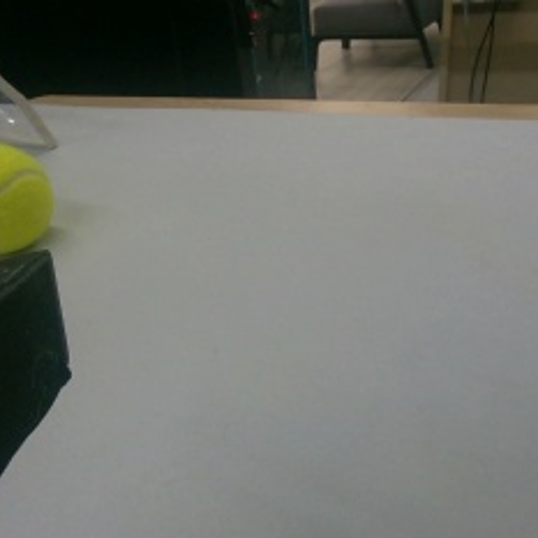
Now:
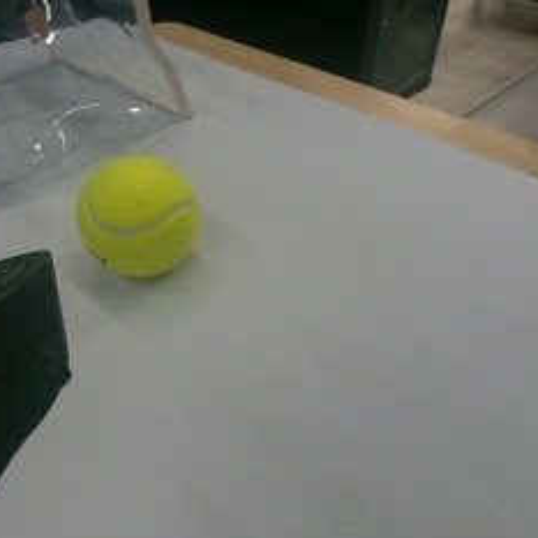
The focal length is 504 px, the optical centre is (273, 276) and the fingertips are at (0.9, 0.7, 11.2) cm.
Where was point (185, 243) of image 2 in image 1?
[39, 209]
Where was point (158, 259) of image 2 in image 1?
[14, 228]
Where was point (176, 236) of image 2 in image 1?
[26, 200]
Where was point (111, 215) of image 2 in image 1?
out of view
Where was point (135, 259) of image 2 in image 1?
out of view
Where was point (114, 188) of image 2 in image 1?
out of view
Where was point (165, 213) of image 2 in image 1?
[9, 179]
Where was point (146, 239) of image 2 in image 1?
out of view
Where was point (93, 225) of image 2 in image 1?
out of view
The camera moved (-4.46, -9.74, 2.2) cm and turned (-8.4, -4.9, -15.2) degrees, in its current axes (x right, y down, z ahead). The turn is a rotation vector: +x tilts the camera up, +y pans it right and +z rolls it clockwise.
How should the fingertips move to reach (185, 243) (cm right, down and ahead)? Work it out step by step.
Same point in image 1: (39, 209)
Lens distortion: small
Corrected for the turn = (39, 209) rotated by (8.4, 4.9, 15.2) degrees = (116, 82)
Parallax in y = 82 - 243 = -161 px
Pixels from centre = 82 - 276 = -194 px
Depth = (focal length * move down - pixels from centre * move ahead) / parallax = (504 * (-9.74) - (-194) * 2.2) / (-161) = (-4908.96 - (-426.8)) / (-161) = -4482.16 / (-161) = 27.8 cm
Right of the camera = (x - centre x) * depth / focal length = (185 - 273) * 27.8 / 504 = -4.9 cm
Down from the camera = (y - centre y) * depth / focal length = (243 - 276) * 27.8 / 504 = -1.8 cm
Offset = (right, down, depth) - fingertips = (-4.9, -1.8, 27.8) - (0.9, 0.7, 11.2) = (-5.8, -2.5, 16.6) cm
If I closed now, would that point be between the fingertips? no
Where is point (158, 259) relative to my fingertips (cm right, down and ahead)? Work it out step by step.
Same point in image 1: (14, 228)
Lens distortion: small
Corrected for the turn = (14, 228) rotated by (8.4, 4.9, 15.2) degrees = (89, 95)
Parallax in y = 95 - 259 = -164 px
Pixels from centre = 95 - 276 = -181 px
Depth = (focal length * move down - pixels from centre * move ahead) / parallax = (504 * (-9.74) - (-181) * 2.2) / (-164) = (-4908.96 - (-398.2)) / (-164) = -4510.76 / (-164) = 27.5 cm
Right of the camera = (x - centre x) * depth / focal length = (158 - 273) * 27.5 / 504 = -6.3 cm
Down from the camera = (y - centre y) * depth / focal length = (259 - 276) * 27.5 / 504 = -0.9 cm
Offset = (right, down, depth) - fingertips = (-6.3, -0.9, 27.5) - (0.9, 0.7, 11.2) = (-7.2, -1.6, 16.3) cm
If I closed now, would that point be between the fingertips? no
